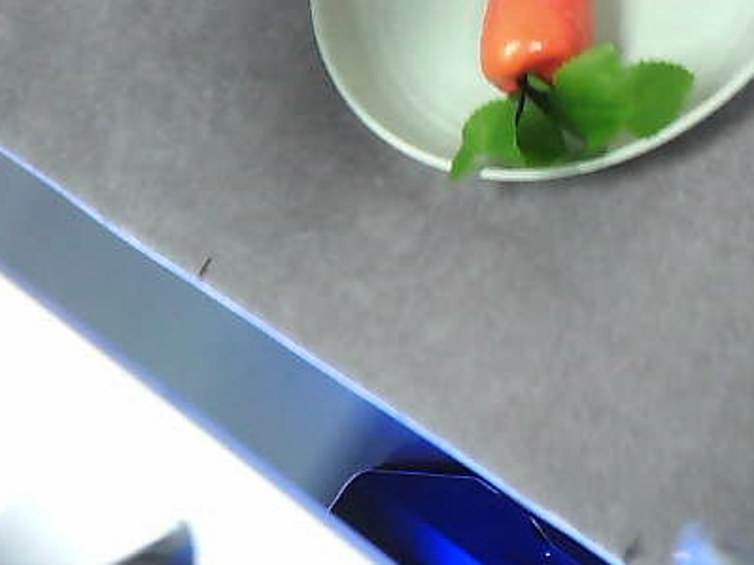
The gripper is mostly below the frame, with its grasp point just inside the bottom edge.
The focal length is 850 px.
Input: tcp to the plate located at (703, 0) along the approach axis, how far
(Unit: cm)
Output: About 24.0 cm.
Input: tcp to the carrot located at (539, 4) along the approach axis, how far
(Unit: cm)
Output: About 22.3 cm.
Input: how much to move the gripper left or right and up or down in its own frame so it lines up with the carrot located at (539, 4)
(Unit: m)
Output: 0.035 m to the right; 0.089 m up.
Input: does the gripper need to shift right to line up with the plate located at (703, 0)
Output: Yes.
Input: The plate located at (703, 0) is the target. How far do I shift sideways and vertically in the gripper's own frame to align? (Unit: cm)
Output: 9.9 cm to the right; 9.1 cm up.
